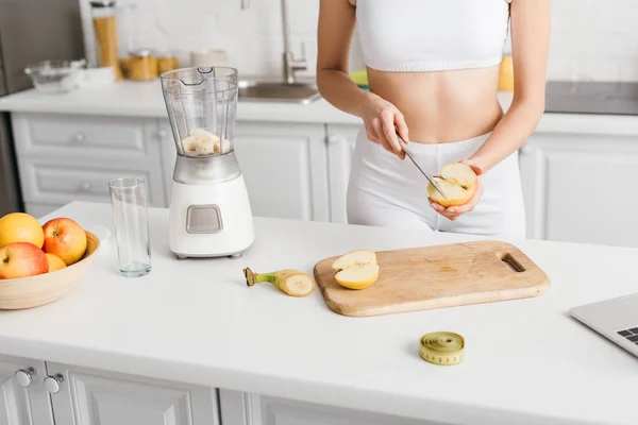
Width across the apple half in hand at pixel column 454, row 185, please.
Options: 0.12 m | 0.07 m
0.07 m
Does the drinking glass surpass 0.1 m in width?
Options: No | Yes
No
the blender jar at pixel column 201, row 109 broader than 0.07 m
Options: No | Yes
Yes
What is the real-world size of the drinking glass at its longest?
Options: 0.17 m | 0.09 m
0.17 m
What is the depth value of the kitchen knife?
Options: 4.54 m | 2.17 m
2.17 m
